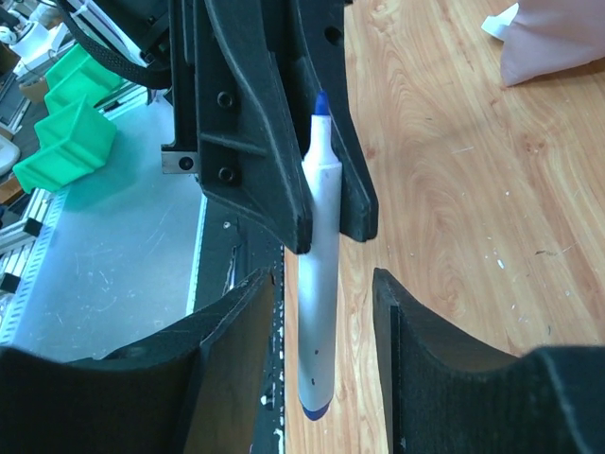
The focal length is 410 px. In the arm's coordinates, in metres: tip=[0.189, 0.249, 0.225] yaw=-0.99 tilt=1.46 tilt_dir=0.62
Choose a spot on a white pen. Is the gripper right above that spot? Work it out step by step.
White pen: pixel (318, 264)
Going straight down, the gripper lands at: (322, 277)
Offset right in the image ≈ 0.011 m
Offset up in the image ≈ -0.009 m (measured parallel to the ground, though from here the point appears above the landing spot)
Image right, in the arm's axes = (cos(yaw), sin(yaw)) = (cos(-0.99), sin(-0.99)) = (0.549, -0.836)
Image up, in the arm's axes = (-sin(yaw), cos(yaw)) = (0.836, 0.549)
Move = offset right × image right + offset up × image up = 0.011 × (0.549, -0.836) + (-0.009) × (0.836, 0.549) = (-0.001, -0.014) m
Goal = tip + move = (0.189, 0.249) + (-0.001, -0.014) = (0.188, 0.235) m
Distance to move = √((-0.001)² + (-0.014)²) = 0.014 m
Lined up (within 0.02 m)? 0.014 < 0.02, so yes
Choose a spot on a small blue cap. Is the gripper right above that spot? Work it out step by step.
Small blue cap: pixel (320, 104)
Going straight down, the gripper lands at: (322, 277)
Offset right in the image ≈ 0.021 m
Offset up in the image ≈ 0.030 m
Image right, in the arm's axes = (cos(yaw), sin(yaw)) = (cos(-0.99), sin(-0.99)) = (0.549, -0.836)
Image up, in the arm's axes = (-sin(yaw), cos(yaw)) = (0.836, 0.549)
Move = offset right × image right + offset up × image up = 0.021 × (0.549, -0.836) + 0.030 × (0.836, 0.549) = (0.037, -0.001) m
Goal = tip + move = (0.189, 0.249) + (0.037, -0.001) = (0.226, 0.248) m
Distance to move = √(0.037² + (-0.001)²) = 0.037 m
Lined up (within 0.02 m)? 0.037 ≥ 0.02, so no
